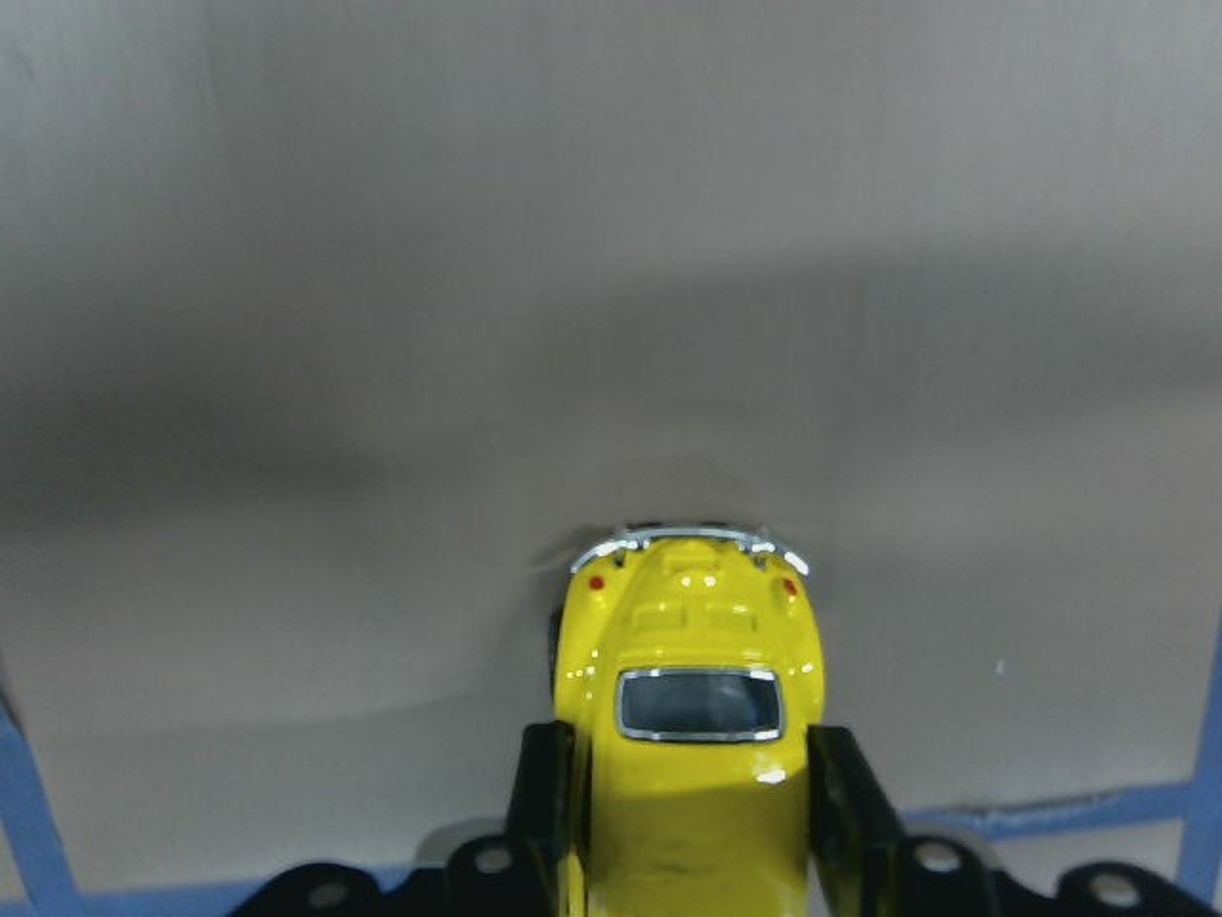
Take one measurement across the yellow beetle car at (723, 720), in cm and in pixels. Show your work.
Physical span: about 4.1 cm
Endpoints: (562, 720), (818, 720)
Apparent span = 818 - 562 = 256 px
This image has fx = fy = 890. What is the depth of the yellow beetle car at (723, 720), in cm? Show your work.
Distance = focal length * physical span / apparent span = 890 * 4.1 / 256 = 14.3 cm
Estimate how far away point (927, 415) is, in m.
0.16
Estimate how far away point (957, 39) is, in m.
0.14
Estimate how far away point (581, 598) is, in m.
0.15
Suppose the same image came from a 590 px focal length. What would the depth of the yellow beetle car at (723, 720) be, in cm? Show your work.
Distance = focal length * physical span / apparent span = 590 * 4.1 / 256 = 9.4 cm
